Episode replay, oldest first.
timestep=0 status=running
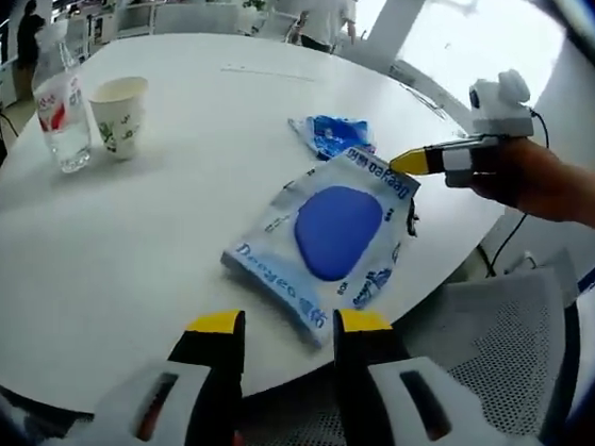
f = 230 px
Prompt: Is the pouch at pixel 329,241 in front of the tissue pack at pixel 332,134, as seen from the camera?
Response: yes

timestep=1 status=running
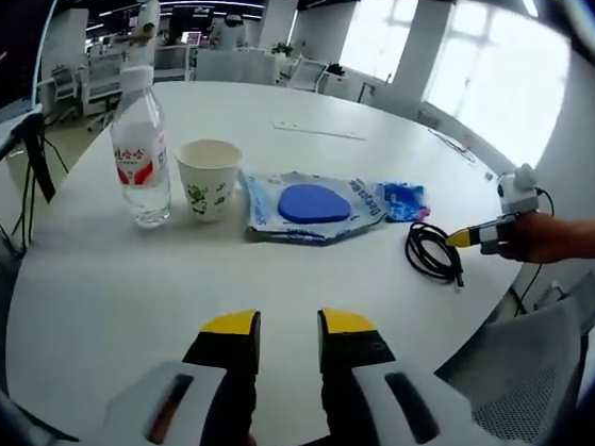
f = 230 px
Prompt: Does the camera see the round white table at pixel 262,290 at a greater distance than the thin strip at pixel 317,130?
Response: no

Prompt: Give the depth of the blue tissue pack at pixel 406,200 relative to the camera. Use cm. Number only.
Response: 39.6

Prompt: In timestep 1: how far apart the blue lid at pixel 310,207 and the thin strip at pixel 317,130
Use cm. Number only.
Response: 36.8

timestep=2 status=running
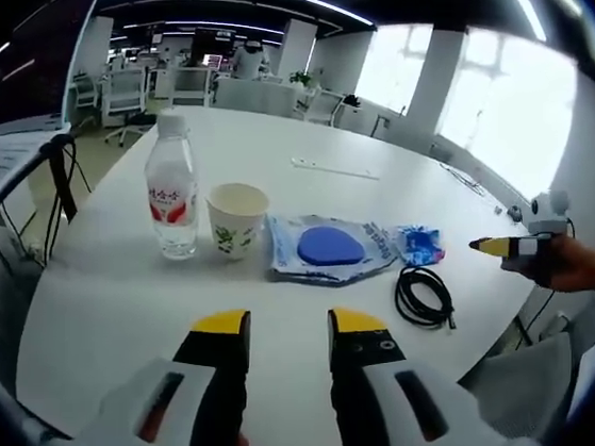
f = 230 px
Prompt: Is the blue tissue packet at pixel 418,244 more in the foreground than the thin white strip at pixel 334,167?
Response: yes

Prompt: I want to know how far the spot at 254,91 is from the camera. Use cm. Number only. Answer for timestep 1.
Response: 80.9

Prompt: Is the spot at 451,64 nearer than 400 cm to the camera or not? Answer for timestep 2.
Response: yes

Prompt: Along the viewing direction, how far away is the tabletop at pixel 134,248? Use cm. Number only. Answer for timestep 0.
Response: 15.2

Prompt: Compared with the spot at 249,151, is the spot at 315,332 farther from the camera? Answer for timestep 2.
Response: no

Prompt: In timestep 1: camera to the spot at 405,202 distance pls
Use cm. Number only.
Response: 39.3

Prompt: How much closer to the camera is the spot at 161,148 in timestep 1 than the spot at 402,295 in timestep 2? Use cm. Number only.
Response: 12.2

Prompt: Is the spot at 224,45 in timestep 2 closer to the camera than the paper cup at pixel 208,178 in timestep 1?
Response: no

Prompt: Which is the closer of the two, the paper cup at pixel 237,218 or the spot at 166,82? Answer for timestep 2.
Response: paper cup at pixel 237,218

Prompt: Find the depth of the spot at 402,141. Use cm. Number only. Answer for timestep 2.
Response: 310.0

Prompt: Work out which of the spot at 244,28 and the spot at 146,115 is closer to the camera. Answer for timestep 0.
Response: spot at 146,115

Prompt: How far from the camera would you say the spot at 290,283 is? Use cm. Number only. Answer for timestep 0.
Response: 17.2

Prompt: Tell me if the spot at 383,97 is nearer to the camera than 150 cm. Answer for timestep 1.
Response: no

